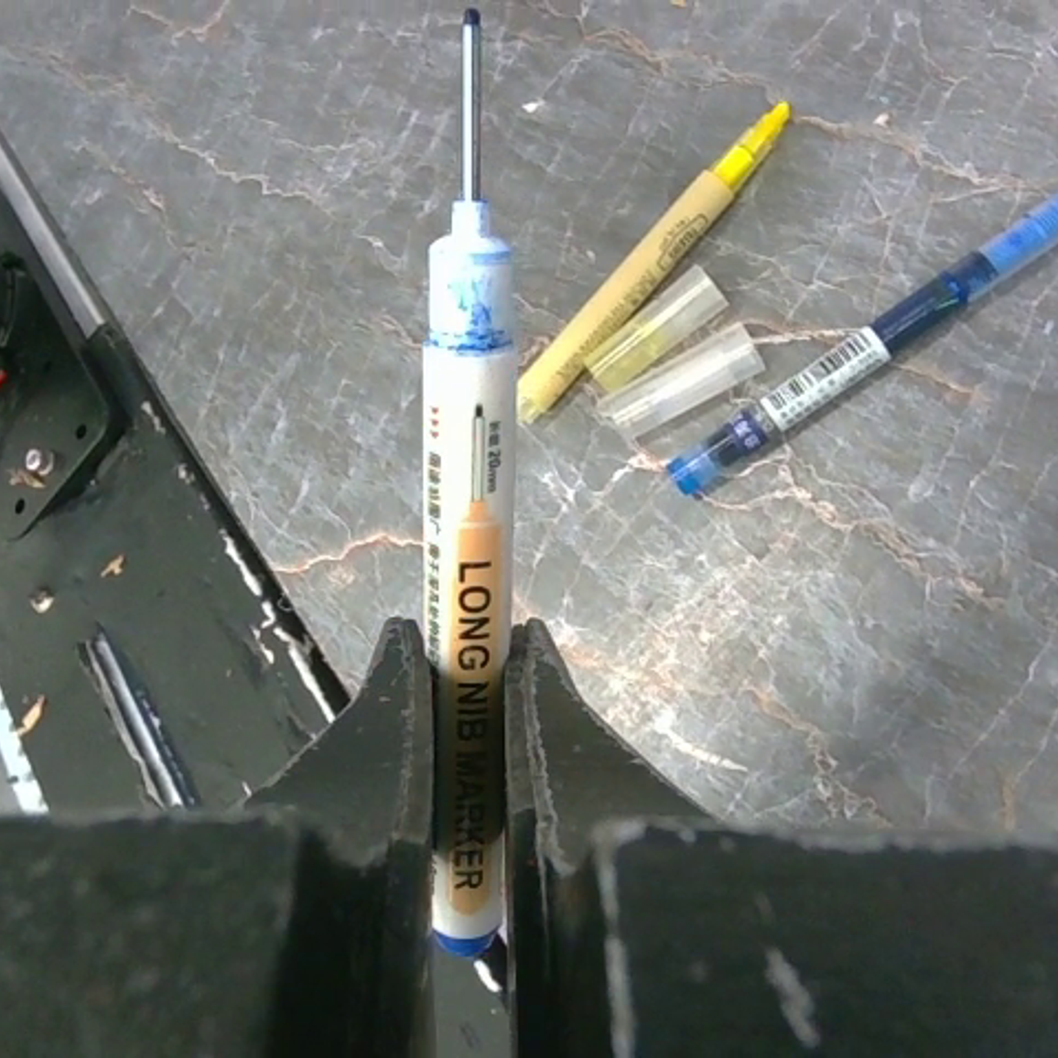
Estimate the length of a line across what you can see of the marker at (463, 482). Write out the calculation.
Actual size ≈ 1.0 cm
Opposite edges: (426, 482), (512, 482)
Apparent size = 512 − 426 = 86 px
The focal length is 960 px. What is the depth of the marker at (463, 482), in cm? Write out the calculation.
Depth = focal length × actual size / apparent size = 960 × 1.0 / 86 = 11.2 cm
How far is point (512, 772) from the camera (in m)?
0.088
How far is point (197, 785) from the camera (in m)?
0.300
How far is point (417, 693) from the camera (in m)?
0.112
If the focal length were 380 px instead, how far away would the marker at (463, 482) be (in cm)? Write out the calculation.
Depth = focal length × actual size / apparent size = 380 × 1.0 / 86 = 4.4 cm
